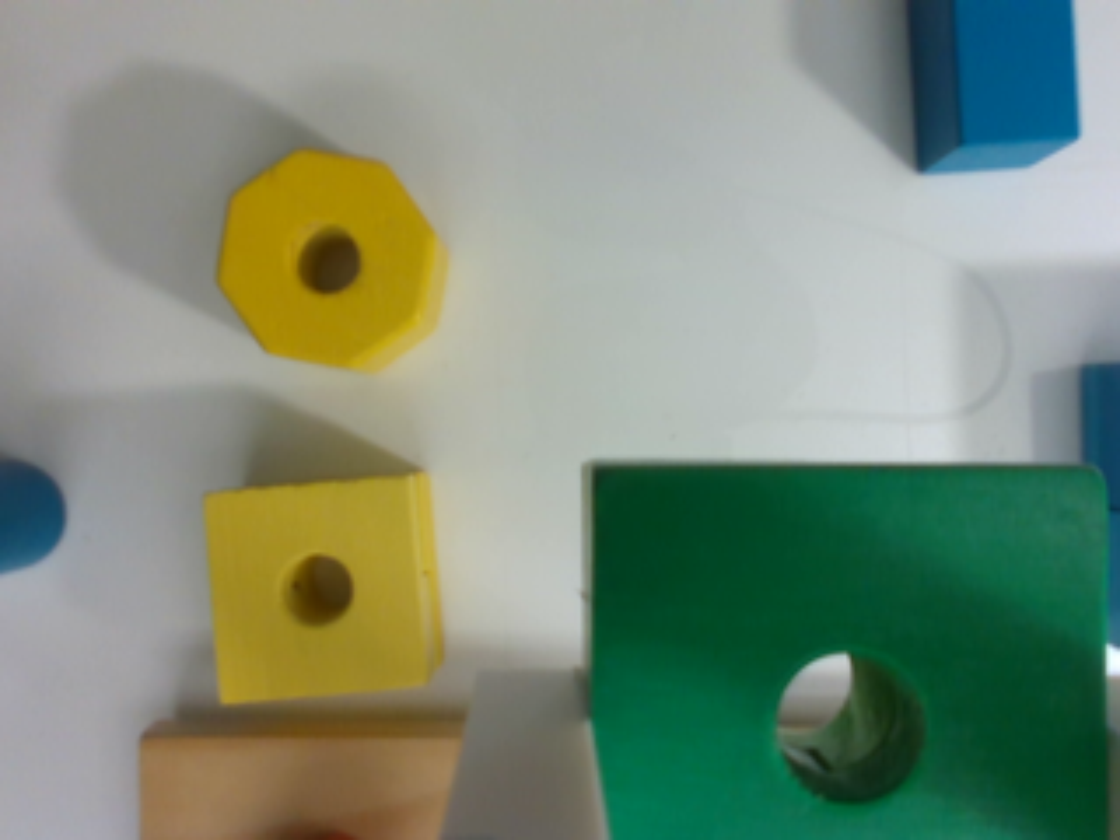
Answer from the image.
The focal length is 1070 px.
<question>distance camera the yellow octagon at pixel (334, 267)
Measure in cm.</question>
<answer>About 27.9 centimetres</answer>
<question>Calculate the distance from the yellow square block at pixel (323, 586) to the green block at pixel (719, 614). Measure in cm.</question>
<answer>About 23.8 centimetres</answer>
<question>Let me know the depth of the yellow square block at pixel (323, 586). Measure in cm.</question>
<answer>About 28.2 centimetres</answer>
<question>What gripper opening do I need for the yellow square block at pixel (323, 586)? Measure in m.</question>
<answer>About 0.052 metres</answer>
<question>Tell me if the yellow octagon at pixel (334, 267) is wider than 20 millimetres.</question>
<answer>Yes</answer>
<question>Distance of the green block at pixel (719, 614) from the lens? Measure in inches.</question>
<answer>About 2.2 inches</answer>
